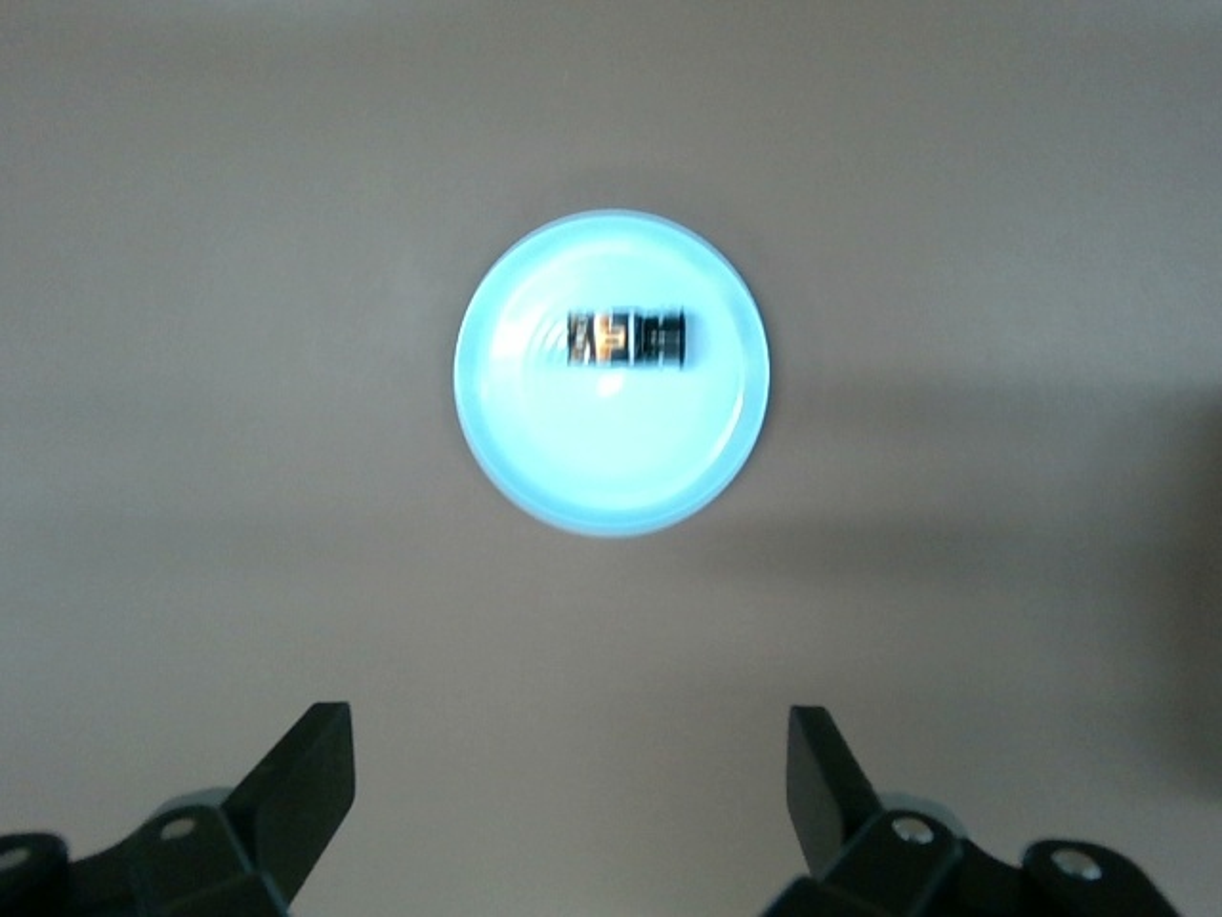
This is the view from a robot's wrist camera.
For a two-finger grasp, how wide is the light blue plate? Answer: 18 centimetres.
